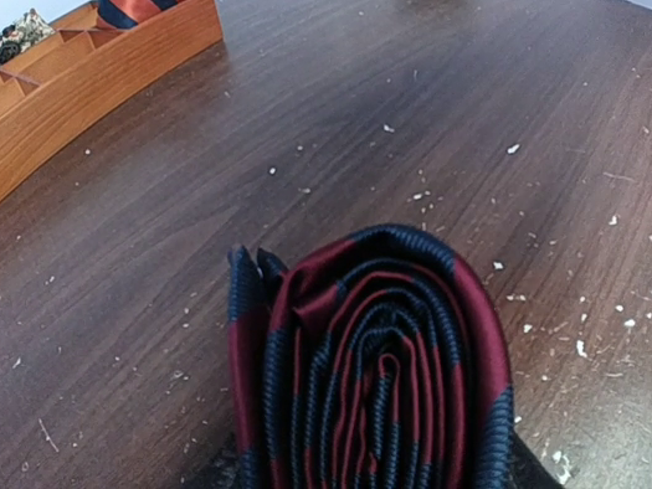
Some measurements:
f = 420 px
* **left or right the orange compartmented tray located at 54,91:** left
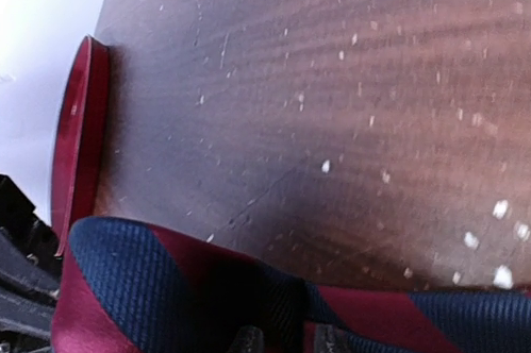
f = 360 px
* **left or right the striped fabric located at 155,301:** left
